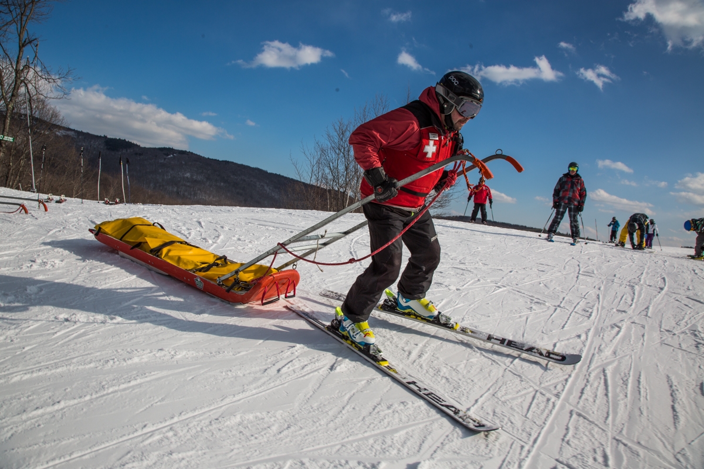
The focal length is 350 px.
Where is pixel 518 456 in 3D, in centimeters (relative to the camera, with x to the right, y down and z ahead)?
(79, 105, 165)

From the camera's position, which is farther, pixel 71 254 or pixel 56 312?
pixel 71 254

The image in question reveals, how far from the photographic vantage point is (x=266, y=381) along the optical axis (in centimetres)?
205

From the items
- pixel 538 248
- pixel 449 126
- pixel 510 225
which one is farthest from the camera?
pixel 510 225

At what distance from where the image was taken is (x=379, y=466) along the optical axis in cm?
152

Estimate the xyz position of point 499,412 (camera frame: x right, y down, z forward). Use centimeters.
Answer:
(84, 101, 199)

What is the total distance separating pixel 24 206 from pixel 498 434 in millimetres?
7871

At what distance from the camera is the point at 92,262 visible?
13.0ft

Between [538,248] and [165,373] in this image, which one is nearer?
[165,373]

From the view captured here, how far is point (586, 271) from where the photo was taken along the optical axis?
19.0 ft

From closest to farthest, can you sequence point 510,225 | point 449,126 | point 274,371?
point 274,371 < point 449,126 < point 510,225

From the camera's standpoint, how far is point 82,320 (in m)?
2.63

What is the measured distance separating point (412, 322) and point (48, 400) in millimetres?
2526

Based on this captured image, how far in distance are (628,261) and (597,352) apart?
5.19m

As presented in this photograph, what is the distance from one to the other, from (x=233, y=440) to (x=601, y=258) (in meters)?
7.76

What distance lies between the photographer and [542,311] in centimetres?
382

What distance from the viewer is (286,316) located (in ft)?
10.2

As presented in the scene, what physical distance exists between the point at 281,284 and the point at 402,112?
1.91 m

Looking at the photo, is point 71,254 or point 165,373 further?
point 71,254

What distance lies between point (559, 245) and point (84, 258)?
30.0ft

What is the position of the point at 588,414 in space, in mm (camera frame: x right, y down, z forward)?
(1377, 1048, 2031)

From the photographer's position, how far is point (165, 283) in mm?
3594

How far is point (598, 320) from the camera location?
367 centimetres
